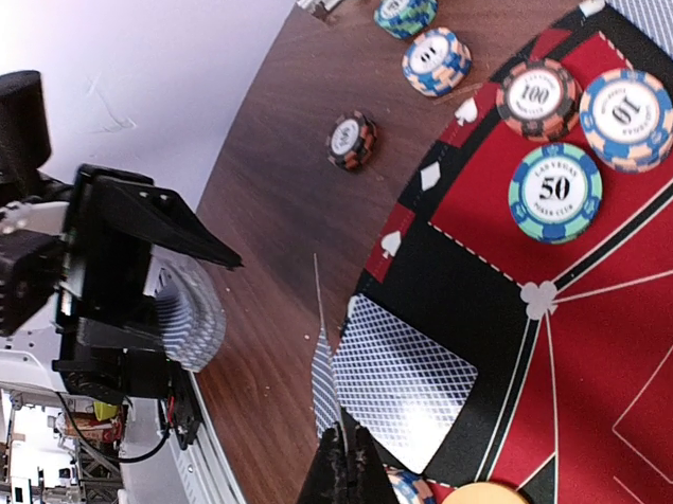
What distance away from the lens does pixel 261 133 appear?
1.225 feet

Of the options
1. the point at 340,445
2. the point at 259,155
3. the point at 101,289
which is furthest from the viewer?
the point at 259,155

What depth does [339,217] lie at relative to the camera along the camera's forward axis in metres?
0.239

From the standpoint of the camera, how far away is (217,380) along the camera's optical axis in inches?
12.83

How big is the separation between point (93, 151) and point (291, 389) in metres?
0.455

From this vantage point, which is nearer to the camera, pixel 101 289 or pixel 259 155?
pixel 101 289

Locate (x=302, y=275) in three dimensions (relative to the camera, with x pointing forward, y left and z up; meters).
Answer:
(0.257, 0.024, -0.017)

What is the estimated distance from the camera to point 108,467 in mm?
2626

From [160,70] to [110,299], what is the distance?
38.8 centimetres

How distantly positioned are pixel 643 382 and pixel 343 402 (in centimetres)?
15.1

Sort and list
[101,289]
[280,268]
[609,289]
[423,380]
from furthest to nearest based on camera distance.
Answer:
[280,268] > [101,289] > [423,380] > [609,289]

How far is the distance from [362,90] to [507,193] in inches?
5.97

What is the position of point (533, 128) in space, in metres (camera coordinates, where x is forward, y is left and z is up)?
(0.132, -0.085, 0.053)

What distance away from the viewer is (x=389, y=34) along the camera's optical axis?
0.800ft

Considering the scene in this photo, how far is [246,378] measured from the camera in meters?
0.287

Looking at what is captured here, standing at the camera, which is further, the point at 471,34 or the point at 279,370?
the point at 279,370

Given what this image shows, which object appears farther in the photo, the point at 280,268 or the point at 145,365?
the point at 145,365

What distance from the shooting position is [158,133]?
47.2 centimetres

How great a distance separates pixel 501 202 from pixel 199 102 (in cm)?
47.4

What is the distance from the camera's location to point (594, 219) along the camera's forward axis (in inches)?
4.56

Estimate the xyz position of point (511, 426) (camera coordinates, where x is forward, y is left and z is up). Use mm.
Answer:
(123, -71, -71)

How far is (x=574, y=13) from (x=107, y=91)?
540 millimetres

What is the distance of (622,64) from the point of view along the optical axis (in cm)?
10.9
